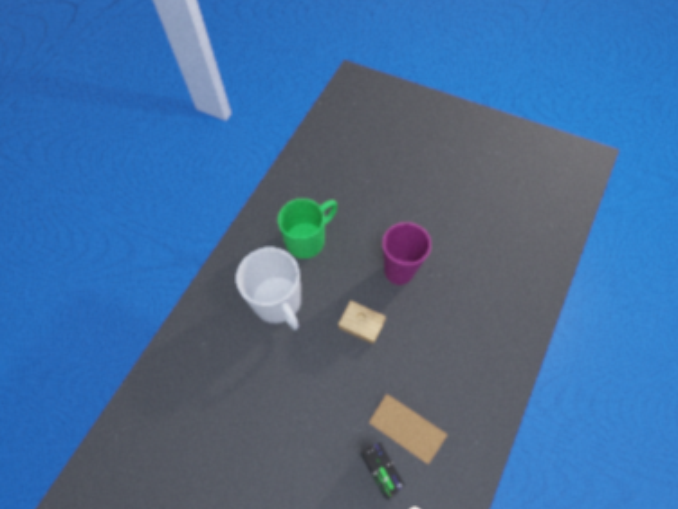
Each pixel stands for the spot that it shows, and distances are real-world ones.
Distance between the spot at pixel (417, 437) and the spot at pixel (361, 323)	195 mm
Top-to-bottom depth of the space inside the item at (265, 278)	99 mm
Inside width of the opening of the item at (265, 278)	93 mm
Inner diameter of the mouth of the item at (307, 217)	74 mm
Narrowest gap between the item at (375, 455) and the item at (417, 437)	14 mm
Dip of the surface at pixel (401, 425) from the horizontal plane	24°
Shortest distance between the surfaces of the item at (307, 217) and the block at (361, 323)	116 mm
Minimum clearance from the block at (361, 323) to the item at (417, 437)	88 mm
